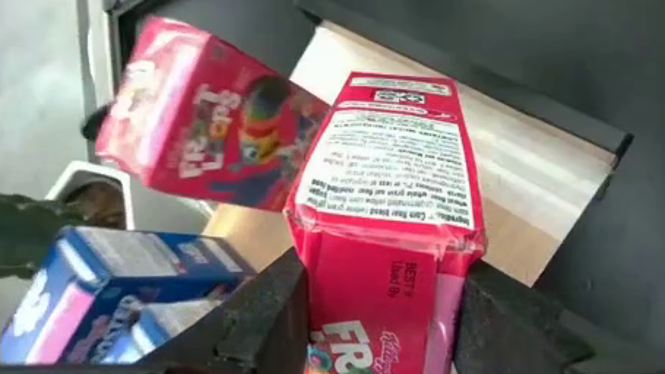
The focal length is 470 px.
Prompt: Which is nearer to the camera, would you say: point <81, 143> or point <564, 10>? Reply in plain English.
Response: Looks like point <564, 10>.

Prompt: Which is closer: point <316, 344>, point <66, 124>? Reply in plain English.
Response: It looks like point <316, 344> is nearer.

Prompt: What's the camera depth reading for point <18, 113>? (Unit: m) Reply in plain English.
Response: Around 2.16m.

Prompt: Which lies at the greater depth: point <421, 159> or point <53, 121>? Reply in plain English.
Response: My answer is point <53, 121>.

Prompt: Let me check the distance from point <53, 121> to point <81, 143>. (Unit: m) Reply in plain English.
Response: My estimate is 0.22m.

